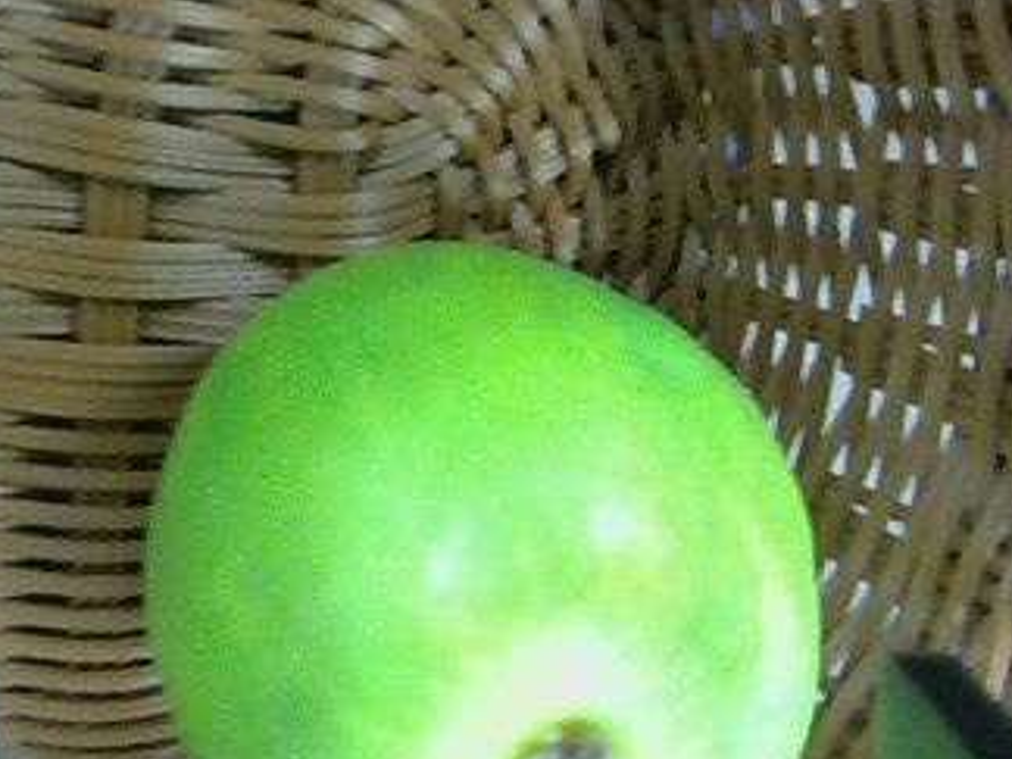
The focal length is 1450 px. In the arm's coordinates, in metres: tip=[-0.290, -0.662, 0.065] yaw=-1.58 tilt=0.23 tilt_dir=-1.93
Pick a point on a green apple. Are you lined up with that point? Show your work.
Green apple: at (482, 576)
Where the gripper would land: (425, 694)
Gap right in the picture ≈ 0.005 m
Gap up in the picture ≈ 0.016 m
Picture right, in the arm's axes = (cos(yaw), sin(yaw)) = (cos(-1.58), sin(-1.58)) = (-0.009, -1.000)
Picture up, in the arm's axes = (-sin(yaw), cos(yaw)) = (1.000, -0.009)
Move = gap right × picture right + gap up × picture up = 0.005 × (-0.009, -1.000) + 0.016 × (1.000, -0.009) = (0.016, -0.005) m
New position = tip + move = (-0.290, -0.662) + (0.016, -0.005) = (-0.274, -0.667) m
Distance to move = √(0.016² + (-0.005)²) = 0.017 m
Lined up (within 0.02 m)? 0.017 < 0.02, so yes
